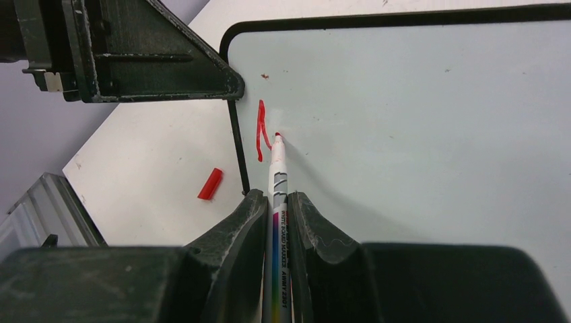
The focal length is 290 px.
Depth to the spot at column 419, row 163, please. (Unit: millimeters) It's roughly 153 mm from the lens.
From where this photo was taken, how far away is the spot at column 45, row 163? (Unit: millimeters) 483 mm.
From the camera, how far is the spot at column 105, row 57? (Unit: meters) That's 0.150 m.
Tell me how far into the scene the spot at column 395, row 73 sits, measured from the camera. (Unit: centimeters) The depth is 14.0 cm.
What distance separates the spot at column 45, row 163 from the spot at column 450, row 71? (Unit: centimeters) ~59.2 cm
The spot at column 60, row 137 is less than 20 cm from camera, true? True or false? false
